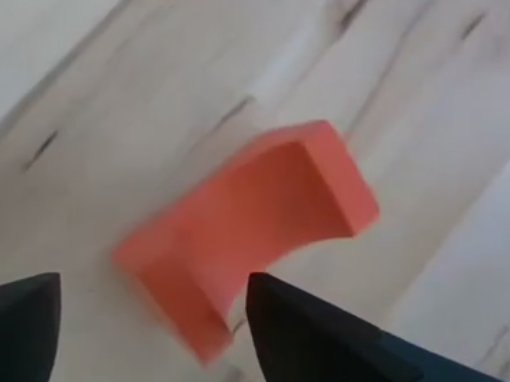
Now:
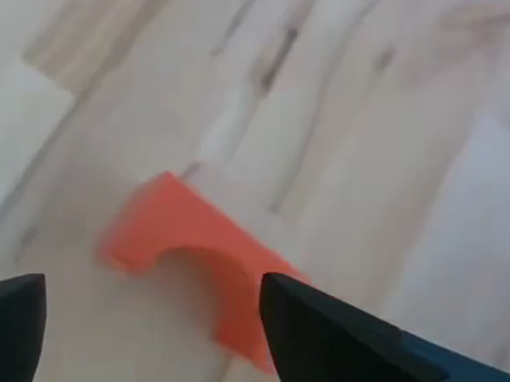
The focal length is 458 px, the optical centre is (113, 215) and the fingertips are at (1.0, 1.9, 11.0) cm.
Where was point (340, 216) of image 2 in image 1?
[385, 189]
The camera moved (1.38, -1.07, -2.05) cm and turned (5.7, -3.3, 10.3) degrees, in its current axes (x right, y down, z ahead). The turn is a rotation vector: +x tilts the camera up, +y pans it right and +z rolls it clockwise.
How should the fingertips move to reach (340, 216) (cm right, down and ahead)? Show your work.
In image 1: (385, 189)
Lens distortion: small
With the camera's turn undone = (385, 189) rotated by (-5.7, 3.3, -10.3) degrees = (415, 182)
Disparity in x = 415 − 340 = 75 px
Pixels from centre = 415 − 113 = 302 px
Depth = (focal length × move right − pixels from centre × move ahead) ÷ disparity = (458 × 1.38 − 302 × (-2.05)) ÷ 75 = (632.04 − (-619.1)) ÷ 75 = 1251.14 ÷ 75 = 16.7 cm
Right of the camera = (x − centre x) × depth ÷ focal length = (340 − 113) × 16.7 ÷ 458 = 8.3 cm
Down from the camera = (y − centre y) × depth ÷ focal length = (216 − 215) × 16.7 ÷ 458 = 0.0 cm
From the fingertips = (right, down, depth) − fingertips = (8.3, 0.0, 16.7) − (1.0, 1.9, 11.0) = (7.3, -1.9, 5.7) cm
Would the fingertips close on that exact spot? no
